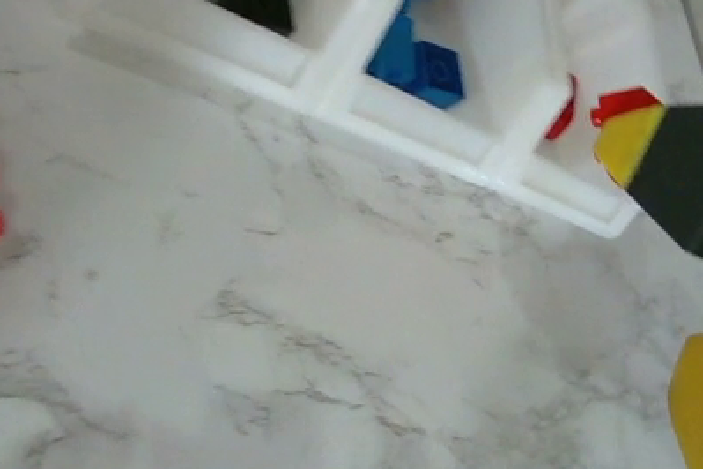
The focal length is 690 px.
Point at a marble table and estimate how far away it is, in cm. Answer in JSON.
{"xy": [337, 312], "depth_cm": 32.7}
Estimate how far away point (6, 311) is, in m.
0.242
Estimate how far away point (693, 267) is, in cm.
55.1
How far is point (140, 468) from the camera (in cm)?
25.0
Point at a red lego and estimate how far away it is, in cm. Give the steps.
Pixel: (622, 103)
Opposite edges: (591, 114), (650, 92)
Span in pixels = sqrt((650 - 591)^2 + (114 - 92)^2) = 63 px
Real span: about 2.6 cm
Distance from the camera = focal length * real span / span in pixels = 690 * 2.6 / 63 = 28.5 cm
